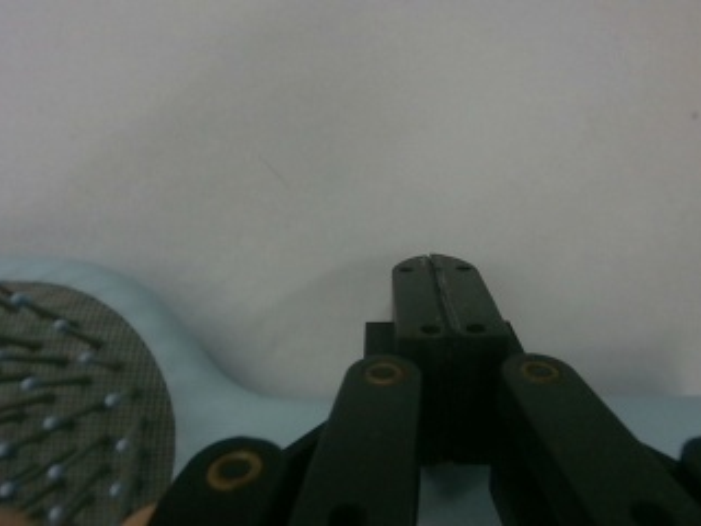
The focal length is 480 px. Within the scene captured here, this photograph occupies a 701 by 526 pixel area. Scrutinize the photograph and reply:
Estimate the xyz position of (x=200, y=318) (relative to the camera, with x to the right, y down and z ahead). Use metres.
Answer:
(-0.036, 0.013, 0.117)

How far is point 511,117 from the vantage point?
11.8cm

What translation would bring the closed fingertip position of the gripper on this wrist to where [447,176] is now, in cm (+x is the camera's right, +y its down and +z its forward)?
(0.5, -2.9, 0.5)

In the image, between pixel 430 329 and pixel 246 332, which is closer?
pixel 430 329

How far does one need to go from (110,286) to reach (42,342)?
2.9 cm

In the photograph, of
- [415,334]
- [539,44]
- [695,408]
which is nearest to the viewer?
[415,334]

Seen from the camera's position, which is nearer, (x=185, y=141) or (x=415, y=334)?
(x=415, y=334)

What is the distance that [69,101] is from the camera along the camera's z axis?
0.422ft

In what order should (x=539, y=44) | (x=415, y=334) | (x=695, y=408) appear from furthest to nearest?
(x=539, y=44)
(x=695, y=408)
(x=415, y=334)

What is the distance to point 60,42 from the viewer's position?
131 millimetres

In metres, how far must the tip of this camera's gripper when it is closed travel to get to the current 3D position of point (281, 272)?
0.037

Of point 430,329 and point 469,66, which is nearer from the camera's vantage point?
point 430,329

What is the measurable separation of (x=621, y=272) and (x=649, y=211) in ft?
0.057

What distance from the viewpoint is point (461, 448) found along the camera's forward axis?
77mm

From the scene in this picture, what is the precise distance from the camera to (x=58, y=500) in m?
0.084

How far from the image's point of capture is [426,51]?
0.123m

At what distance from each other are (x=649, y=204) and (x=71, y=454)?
0.133 metres

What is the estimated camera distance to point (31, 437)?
86mm

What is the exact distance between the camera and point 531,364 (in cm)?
7.1

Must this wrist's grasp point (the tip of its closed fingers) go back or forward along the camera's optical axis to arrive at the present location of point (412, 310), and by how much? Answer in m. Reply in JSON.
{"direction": "back", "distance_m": 0.031}

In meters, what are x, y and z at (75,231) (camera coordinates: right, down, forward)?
(-0.067, -0.008, 0.123)

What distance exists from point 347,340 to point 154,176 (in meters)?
0.064

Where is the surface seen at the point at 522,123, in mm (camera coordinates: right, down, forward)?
(44, -35, 118)

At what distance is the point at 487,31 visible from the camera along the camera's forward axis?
0.400ft

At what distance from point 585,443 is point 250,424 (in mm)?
58

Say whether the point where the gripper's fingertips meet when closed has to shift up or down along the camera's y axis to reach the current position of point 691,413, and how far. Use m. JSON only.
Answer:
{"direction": "down", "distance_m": 0.024}

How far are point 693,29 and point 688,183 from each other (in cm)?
4.2
